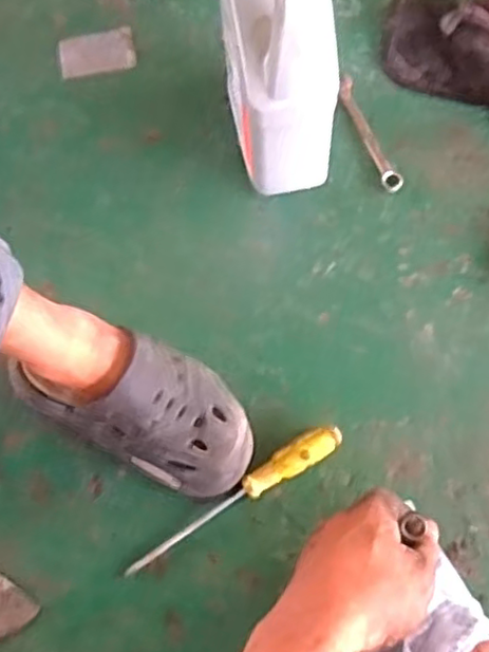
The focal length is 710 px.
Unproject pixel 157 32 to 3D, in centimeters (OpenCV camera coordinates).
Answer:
(-11.9, -40.4, 100.1)

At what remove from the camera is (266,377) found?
799mm

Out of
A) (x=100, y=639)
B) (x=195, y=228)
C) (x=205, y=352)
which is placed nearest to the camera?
(x=100, y=639)

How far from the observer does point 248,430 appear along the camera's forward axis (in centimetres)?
72.9

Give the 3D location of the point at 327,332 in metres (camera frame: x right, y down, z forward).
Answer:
(0.097, 0.008, 0.818)

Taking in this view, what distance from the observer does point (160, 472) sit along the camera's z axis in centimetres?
75.0

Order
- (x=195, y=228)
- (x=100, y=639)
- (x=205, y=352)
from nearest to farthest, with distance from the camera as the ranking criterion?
1. (x=100, y=639)
2. (x=205, y=352)
3. (x=195, y=228)

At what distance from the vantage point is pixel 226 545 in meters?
0.724

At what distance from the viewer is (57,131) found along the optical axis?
94.5 cm

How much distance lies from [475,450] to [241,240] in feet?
1.221

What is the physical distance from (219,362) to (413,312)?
0.235 meters

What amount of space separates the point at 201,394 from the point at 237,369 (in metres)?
0.075

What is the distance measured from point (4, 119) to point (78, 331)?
1.351 ft

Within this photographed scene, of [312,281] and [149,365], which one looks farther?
[312,281]

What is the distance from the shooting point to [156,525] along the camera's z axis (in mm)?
731

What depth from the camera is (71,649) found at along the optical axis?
69.2 centimetres

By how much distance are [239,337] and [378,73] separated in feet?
1.363

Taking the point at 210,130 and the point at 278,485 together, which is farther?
the point at 210,130

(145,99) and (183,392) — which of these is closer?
(183,392)

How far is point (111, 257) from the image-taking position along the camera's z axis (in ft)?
2.856

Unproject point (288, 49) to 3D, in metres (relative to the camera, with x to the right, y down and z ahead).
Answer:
(0.042, -0.259, 0.675)

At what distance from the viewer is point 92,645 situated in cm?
69.3

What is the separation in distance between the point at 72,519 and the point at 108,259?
1.023 ft
